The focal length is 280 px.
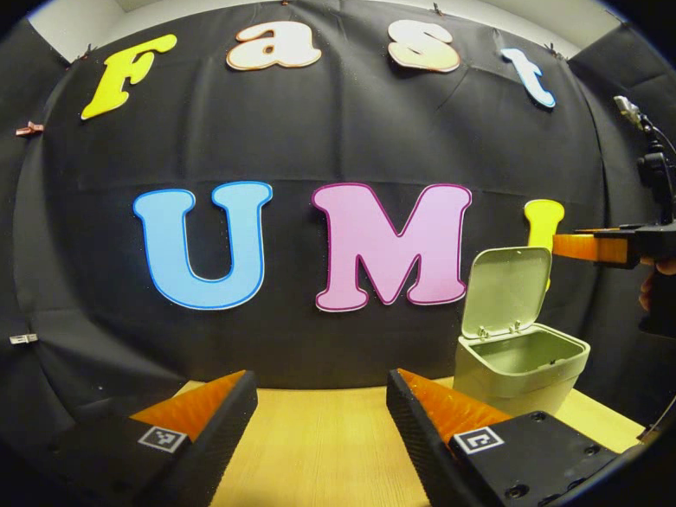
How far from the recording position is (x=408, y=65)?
1.739 ft

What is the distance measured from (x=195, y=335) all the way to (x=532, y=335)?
30.64 inches

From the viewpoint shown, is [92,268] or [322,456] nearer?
[322,456]

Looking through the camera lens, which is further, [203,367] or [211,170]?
[203,367]

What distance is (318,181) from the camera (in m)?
0.543

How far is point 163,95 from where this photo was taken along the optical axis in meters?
0.489

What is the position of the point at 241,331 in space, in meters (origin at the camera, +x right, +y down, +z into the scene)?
(-0.223, 0.208, 0.592)

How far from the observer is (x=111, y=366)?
0.549m

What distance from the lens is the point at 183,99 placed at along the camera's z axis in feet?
1.629

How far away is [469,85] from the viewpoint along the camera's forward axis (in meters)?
0.544

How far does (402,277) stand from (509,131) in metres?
0.525

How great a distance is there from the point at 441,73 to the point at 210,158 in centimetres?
62.9

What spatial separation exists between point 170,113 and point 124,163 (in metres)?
0.182

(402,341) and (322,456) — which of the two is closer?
(322,456)

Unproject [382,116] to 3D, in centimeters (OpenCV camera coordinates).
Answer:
(10.4, -34.6, 54.3)

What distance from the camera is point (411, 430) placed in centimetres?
9.1

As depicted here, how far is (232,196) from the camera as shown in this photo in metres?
0.524
